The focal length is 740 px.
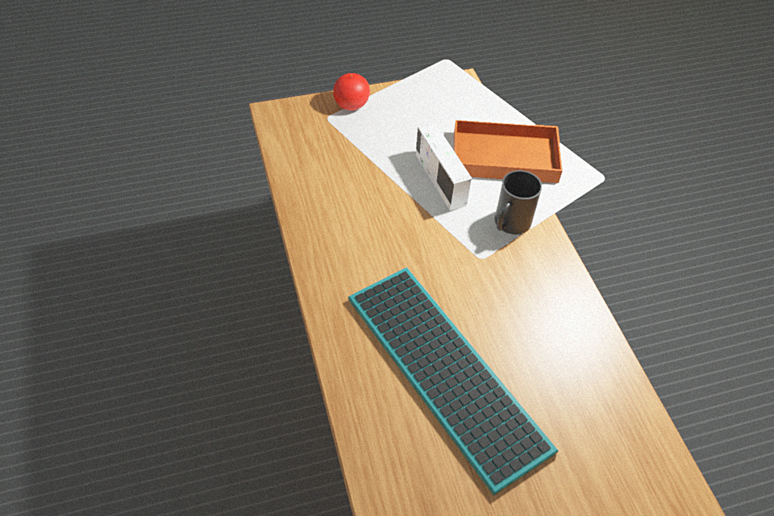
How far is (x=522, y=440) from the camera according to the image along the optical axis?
117.5 centimetres

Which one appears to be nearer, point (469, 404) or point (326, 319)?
point (469, 404)

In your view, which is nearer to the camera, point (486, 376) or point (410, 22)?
point (486, 376)

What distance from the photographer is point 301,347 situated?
202.0 centimetres

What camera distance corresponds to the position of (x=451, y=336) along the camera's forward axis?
1.293 meters

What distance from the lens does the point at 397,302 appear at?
1334 millimetres

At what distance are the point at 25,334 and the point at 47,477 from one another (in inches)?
17.30

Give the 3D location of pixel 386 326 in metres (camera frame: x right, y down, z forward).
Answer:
(-0.001, 0.122, 1.301)

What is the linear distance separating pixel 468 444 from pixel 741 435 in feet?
3.543

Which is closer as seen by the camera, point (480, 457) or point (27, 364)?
point (480, 457)

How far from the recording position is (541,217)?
149.6 centimetres

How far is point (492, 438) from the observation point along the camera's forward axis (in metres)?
1.176

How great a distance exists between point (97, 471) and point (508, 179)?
120.5cm

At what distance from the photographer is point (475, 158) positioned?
1.592 m

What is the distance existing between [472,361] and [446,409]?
4.07 inches

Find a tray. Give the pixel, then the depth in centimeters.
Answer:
(508, 149), 161.3 centimeters

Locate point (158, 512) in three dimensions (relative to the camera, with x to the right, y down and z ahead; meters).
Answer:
(-0.537, 0.598, 1.729)

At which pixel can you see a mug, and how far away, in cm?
[515, 208], 140.7 cm

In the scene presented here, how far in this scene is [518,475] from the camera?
3.749 ft
